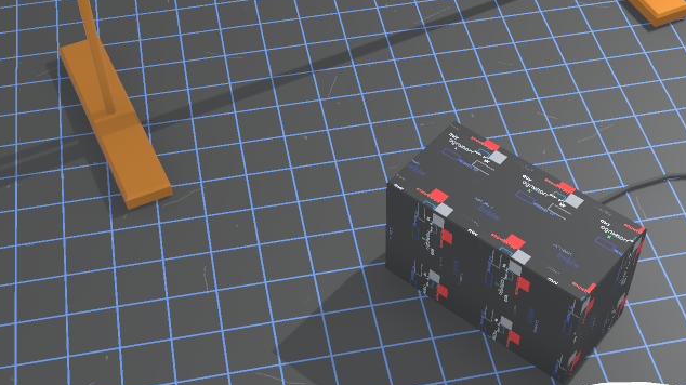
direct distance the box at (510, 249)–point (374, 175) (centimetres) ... 16.2
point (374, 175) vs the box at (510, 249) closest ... box at (510, 249)
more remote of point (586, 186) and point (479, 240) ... point (586, 186)
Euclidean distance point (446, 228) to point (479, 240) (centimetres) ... 2.3
